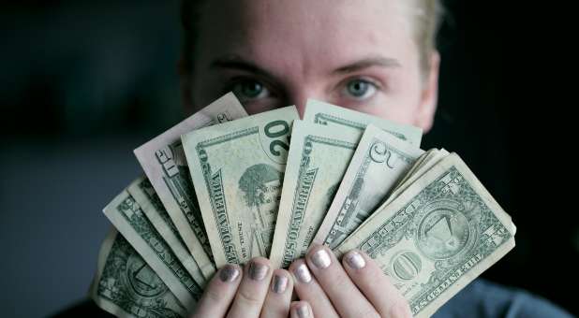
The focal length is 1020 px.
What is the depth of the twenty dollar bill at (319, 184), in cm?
58.8
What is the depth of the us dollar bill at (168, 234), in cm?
59.1
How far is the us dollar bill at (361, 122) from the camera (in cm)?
60.4
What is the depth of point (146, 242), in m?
0.590
